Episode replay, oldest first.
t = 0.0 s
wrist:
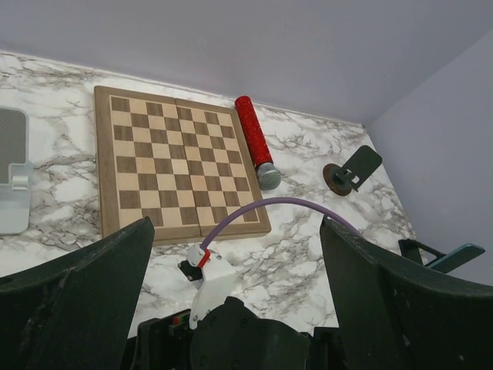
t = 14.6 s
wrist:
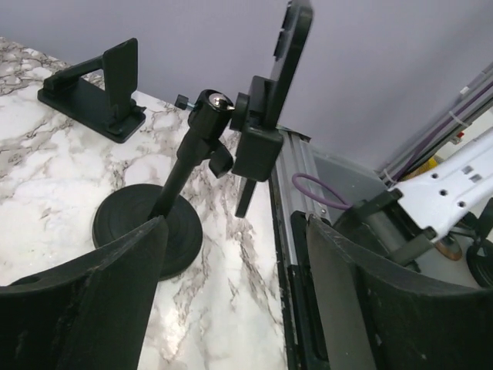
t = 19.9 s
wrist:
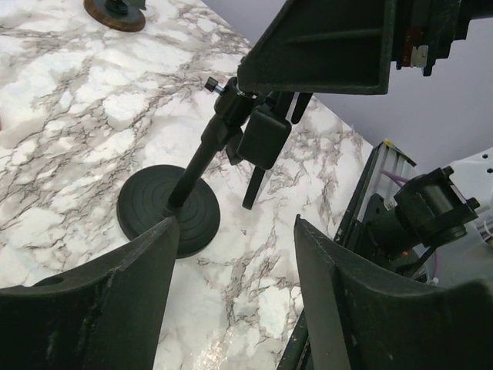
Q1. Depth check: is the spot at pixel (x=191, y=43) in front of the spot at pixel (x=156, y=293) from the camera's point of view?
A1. Nope.

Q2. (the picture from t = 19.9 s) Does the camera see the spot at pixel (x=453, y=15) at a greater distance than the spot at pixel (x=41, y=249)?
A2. Nope.

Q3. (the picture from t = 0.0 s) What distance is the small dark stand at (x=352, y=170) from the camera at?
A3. Roughly 0.71 m.

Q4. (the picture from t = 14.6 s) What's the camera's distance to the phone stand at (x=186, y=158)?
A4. Roughly 0.23 m.

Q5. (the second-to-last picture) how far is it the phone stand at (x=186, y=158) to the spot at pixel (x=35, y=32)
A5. Roughly 0.37 m.

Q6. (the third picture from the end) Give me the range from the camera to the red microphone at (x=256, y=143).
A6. Roughly 0.64 m.

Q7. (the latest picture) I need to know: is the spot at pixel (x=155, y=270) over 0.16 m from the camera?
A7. Nope.

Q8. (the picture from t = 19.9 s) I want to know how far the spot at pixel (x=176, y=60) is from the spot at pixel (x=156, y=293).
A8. Roughly 0.47 m.

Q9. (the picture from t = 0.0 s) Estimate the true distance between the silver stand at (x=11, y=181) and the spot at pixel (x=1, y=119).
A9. Roughly 0.08 m.

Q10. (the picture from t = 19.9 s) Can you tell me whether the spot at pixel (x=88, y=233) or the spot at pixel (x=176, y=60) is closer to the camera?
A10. The spot at pixel (x=88, y=233).

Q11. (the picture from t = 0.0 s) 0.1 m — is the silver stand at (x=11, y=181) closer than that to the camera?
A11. Nope.

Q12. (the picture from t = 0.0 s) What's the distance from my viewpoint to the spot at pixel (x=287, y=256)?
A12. Roughly 0.58 m.

